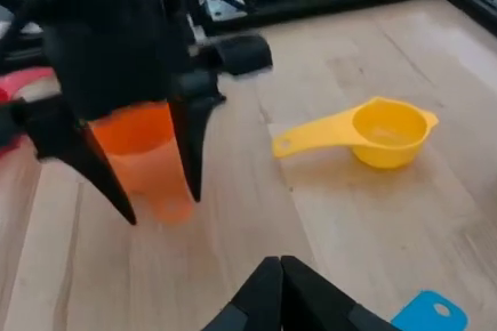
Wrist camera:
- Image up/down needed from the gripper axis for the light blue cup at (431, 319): Down.
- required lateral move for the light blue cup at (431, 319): Right.
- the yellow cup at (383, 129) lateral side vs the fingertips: Right.
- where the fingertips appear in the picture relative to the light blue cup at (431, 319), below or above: Above.
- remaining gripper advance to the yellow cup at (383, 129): 9.8 in.
